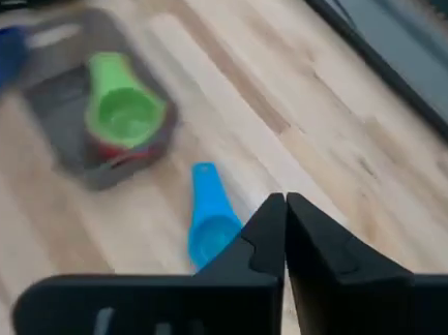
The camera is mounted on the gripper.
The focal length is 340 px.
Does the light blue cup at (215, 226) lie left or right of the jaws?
left
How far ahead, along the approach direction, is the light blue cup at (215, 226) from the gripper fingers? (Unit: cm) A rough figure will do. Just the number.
22
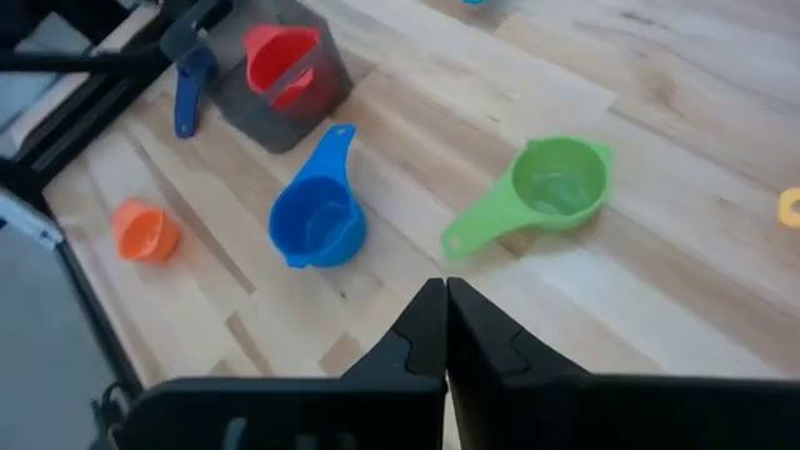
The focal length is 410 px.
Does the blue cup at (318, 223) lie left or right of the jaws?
left
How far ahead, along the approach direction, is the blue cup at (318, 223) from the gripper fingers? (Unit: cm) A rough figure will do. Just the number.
27
